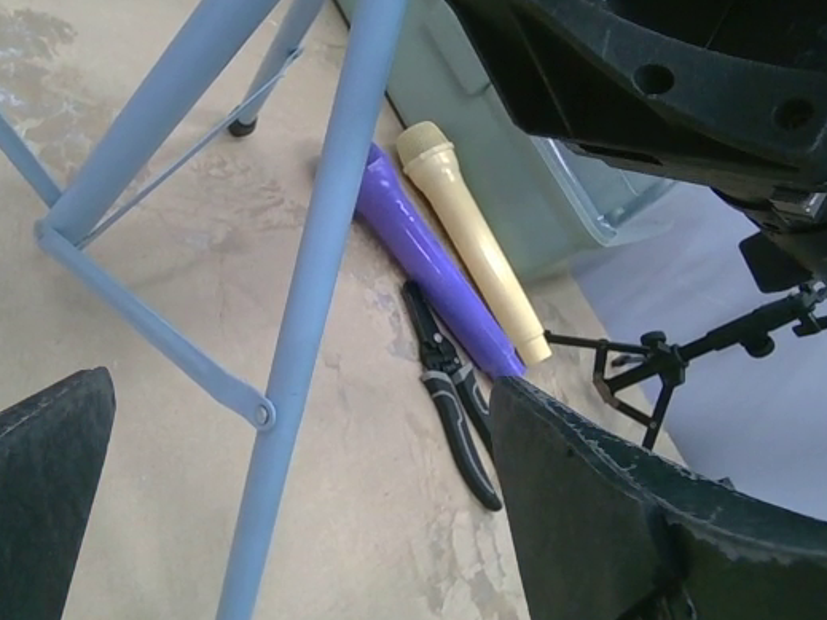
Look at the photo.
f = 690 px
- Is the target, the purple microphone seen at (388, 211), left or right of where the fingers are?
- It's right for the purple microphone seen at (388, 211).
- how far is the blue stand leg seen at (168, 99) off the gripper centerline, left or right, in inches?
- It comes to 2.0 inches to the left.
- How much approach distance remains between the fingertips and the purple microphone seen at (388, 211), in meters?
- Close to 0.306 meters.
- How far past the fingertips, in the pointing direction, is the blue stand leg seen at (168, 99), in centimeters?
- About 12.6 centimeters, forward only.
